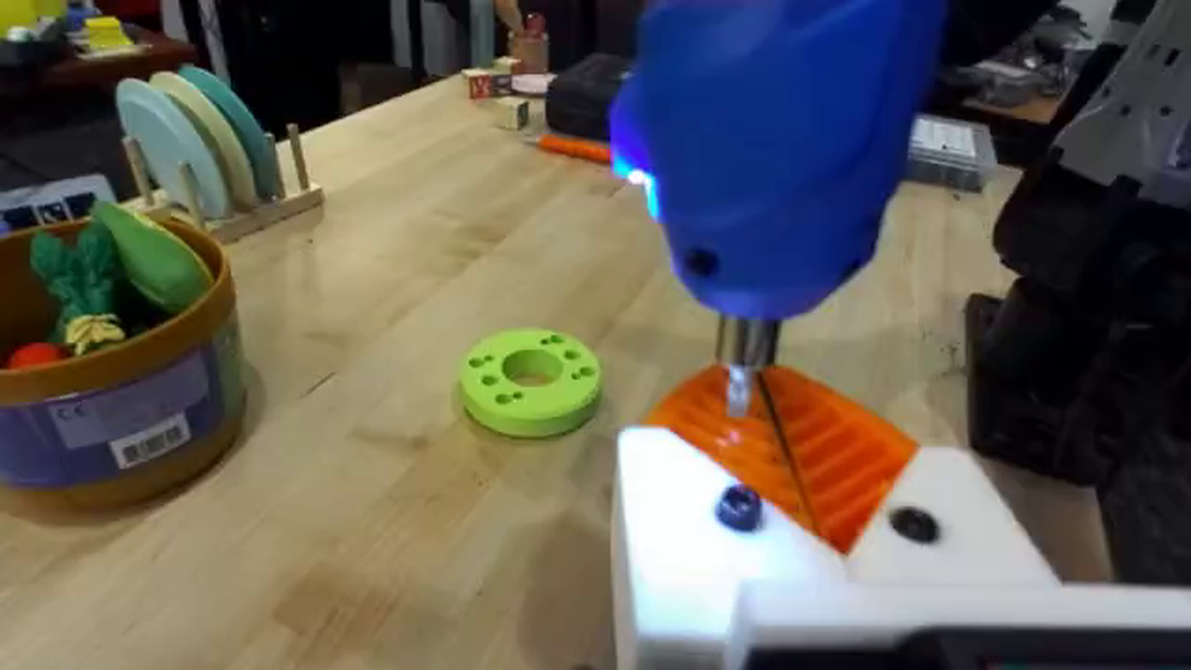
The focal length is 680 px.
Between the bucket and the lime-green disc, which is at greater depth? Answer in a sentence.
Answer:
The lime-green disc lies farther out.
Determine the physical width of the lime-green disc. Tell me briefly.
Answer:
0.084 m wide.
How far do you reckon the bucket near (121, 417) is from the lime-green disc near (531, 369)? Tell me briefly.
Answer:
Somewhere around 0.219 m.
